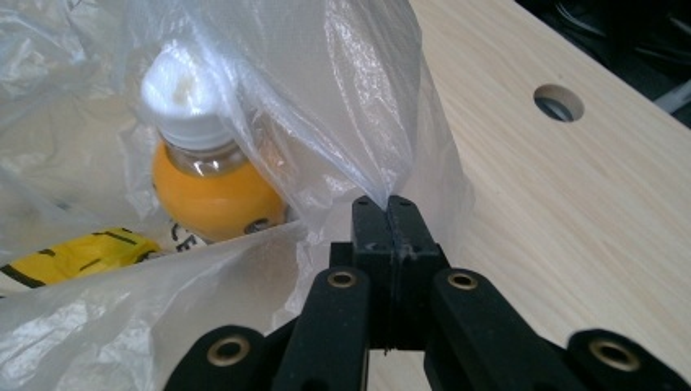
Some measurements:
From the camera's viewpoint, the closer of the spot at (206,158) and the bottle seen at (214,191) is the spot at (206,158).
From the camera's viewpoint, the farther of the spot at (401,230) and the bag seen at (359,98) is the bag seen at (359,98).
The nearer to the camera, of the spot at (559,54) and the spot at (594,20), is the spot at (559,54).
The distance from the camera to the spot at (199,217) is 135 mm.
